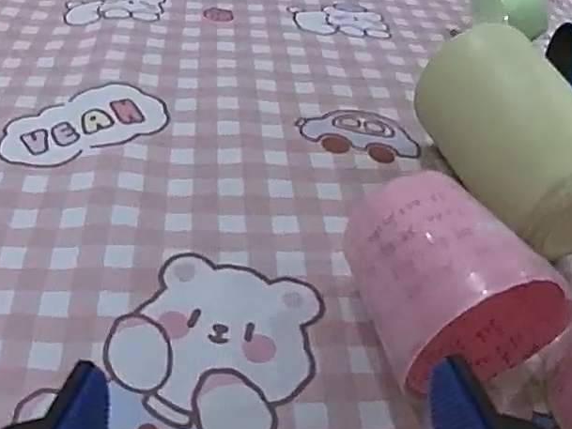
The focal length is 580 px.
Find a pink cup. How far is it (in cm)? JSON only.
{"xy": [447, 280], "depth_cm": 17.7}
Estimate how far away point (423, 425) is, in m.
0.199
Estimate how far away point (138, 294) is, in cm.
22.9
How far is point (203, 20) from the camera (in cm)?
41.6
